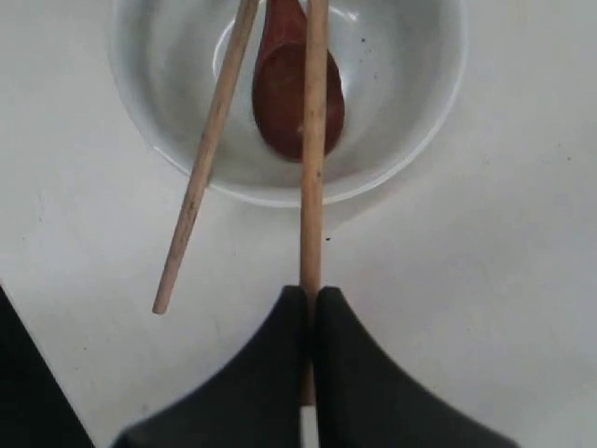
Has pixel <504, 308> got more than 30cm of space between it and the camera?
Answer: No.
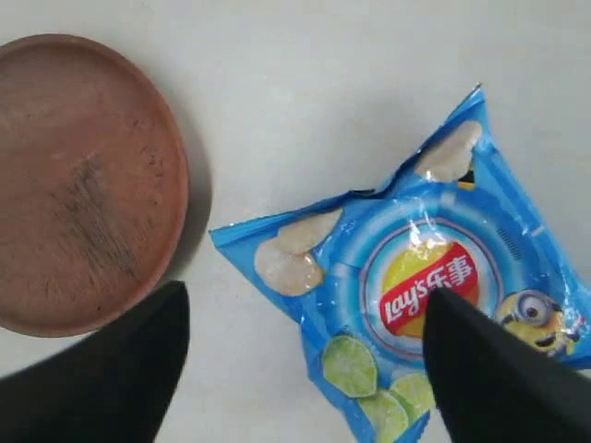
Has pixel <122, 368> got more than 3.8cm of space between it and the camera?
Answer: Yes.
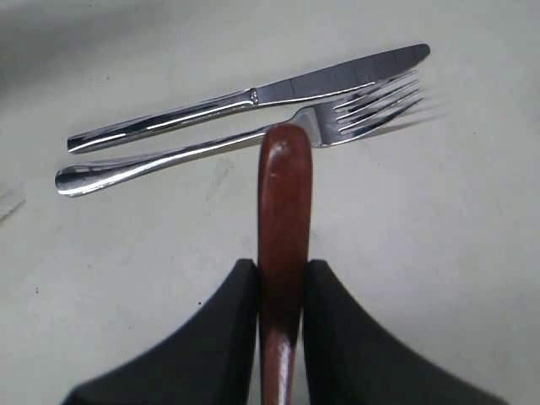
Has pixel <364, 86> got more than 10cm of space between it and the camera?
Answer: Yes.
